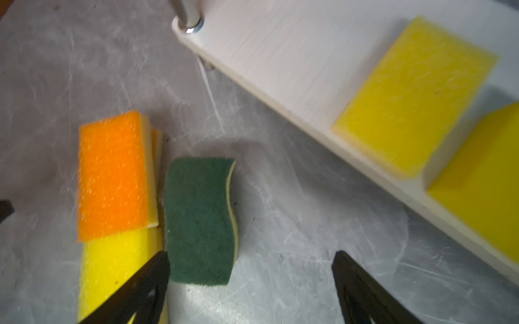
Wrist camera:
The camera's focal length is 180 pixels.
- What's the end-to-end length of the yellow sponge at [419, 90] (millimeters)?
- A ruler laid along the yellow sponge at [419, 90] would read about 113 millimeters.
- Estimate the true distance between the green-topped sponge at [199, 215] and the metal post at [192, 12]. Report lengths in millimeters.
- The distance of the green-topped sponge at [199, 215] from the metal post at [192, 12] is about 195 millimeters.
